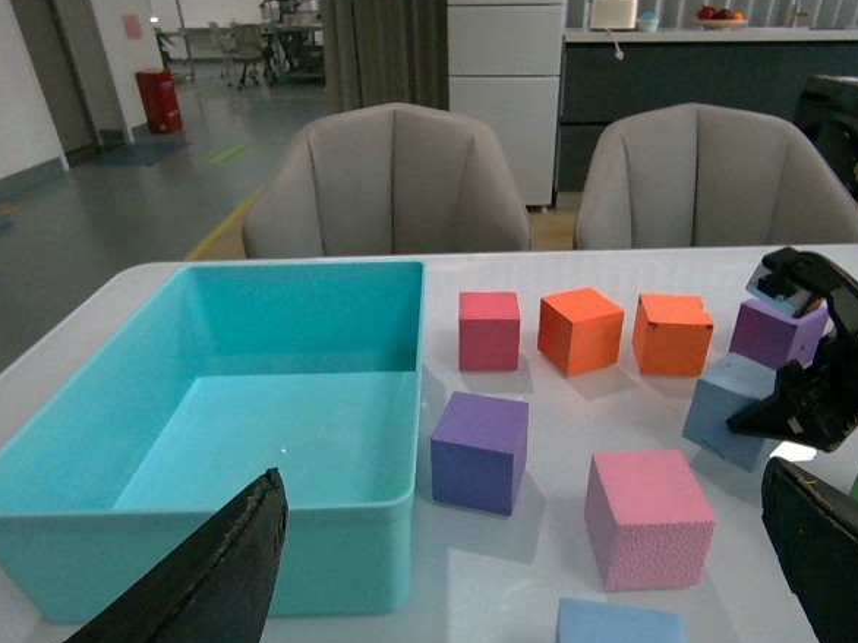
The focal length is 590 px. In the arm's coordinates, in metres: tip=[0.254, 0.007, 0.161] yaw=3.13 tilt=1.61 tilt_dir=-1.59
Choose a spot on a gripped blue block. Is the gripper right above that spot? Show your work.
Gripped blue block: pixel (726, 409)
Where the gripper would land: below the image
Offset right in the image ≈ 0.202 m
Offset up in the image ≈ 0.278 m
Image right, in the arm's axes = (cos(yaw), sin(yaw)) = (cos(3.13), sin(3.13)) = (-1.000, 0.012)
Image up, in the arm's axes = (-sin(yaw), cos(yaw)) = (-0.012, -1.000)
Move = offset right · image right + offset up · image up = 0.202 · (-1.000, 0.012) + 0.278 · (-0.012, -1.000) = (-0.205, -0.276) m
Target = tip + move = (0.254, 0.007) + (-0.205, -0.276) = (0.049, -0.269) m
Length of the move = √((-0.205)² + (-0.276)²) = 0.344 m
Lined up (within 0.02 m)? 0.344 ≥ 0.02, so no
